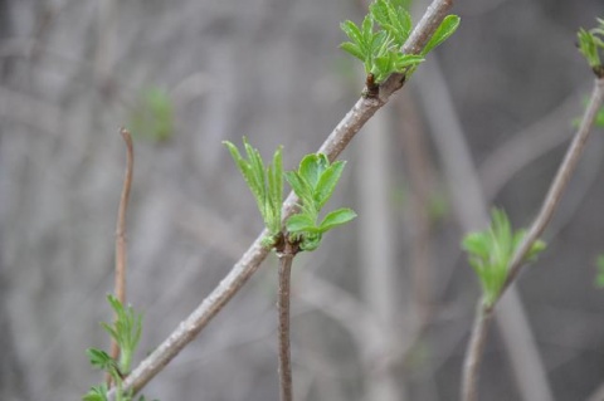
Input: How far does the camera sit from the green sprout @ (263, 185) (centimetres)?
Output: ~35.9 cm
Input: For this image, determine the depth of the twig @ (122, 236). I need it in centimetres.
Output: ~44.9 cm
Input: To pick up the green leaf @ (496, 253), how wide is it across (centimetres)?
Output: ~3.3 cm
Input: What is the maximum extent of the twig @ (122, 236) (centimetres)?
Output: ~10.9 cm
Input: What's the z-distance of the green leaf @ (496, 253) from the camera (centimetres)?
Output: ~46.0 cm
